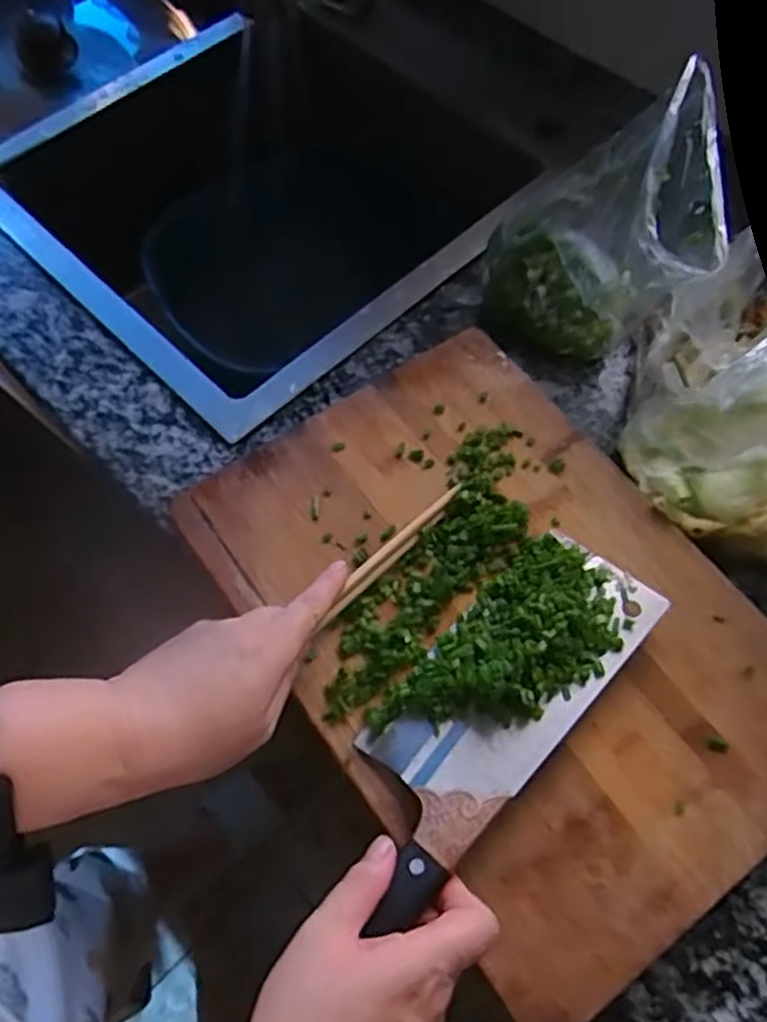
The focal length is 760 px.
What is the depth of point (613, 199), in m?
0.458
